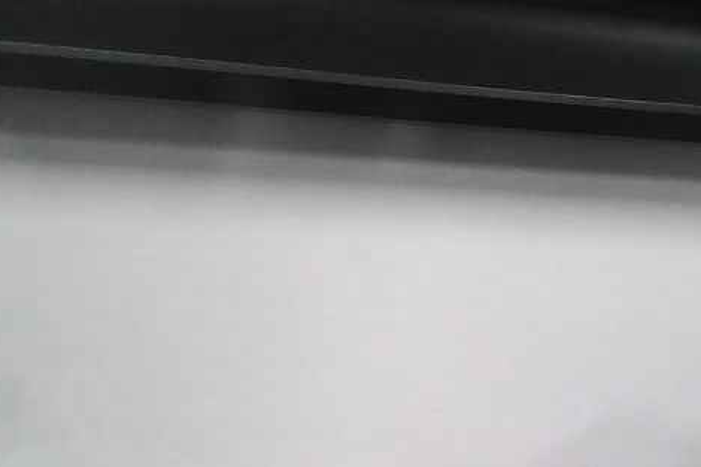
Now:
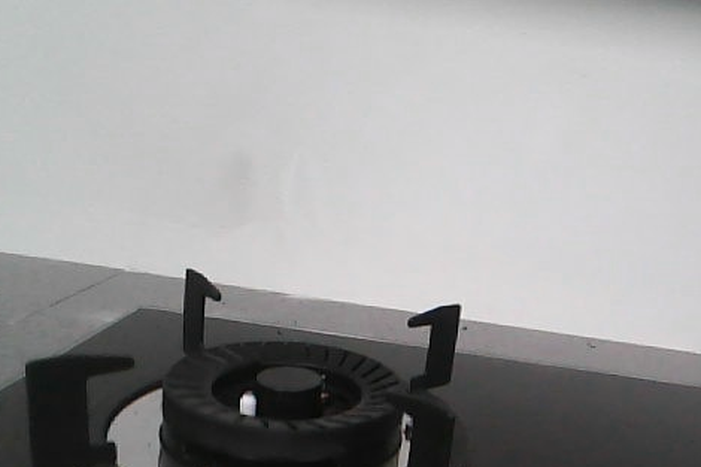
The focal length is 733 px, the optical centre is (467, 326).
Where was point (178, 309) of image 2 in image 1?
out of view
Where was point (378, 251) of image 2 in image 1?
[176, 453]
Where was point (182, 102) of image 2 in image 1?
out of view
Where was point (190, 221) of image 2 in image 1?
out of view
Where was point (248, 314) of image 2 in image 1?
out of view
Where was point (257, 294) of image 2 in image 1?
out of view
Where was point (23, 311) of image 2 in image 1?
out of view
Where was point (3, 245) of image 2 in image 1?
out of view
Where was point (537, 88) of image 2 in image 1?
[322, 279]
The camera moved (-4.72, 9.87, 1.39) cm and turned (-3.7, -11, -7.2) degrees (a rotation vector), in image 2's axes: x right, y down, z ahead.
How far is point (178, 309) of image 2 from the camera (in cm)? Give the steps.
In image 1: out of view, so can't triangulate
Estimated depth ≈ 54.1 cm
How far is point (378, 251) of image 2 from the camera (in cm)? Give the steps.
In image 1: (176, 453)
Lens distortion: small
With the camera's turn undone = (176, 453) rotated by (3.7, 11, 7.2) degrees = (321, 373)
Disparity in y = 373 - 251 = 122 px
Pixels from centre = 373 - 326 = 47 px
Depth = (focal length × move down - pixels from centre × move ahead) / disparity = (733 × 9.87 - 47 × 1.39) / 122 = (7234.71 - 65.33) / 122 = 7169.38 / 122 = 58.8 cm
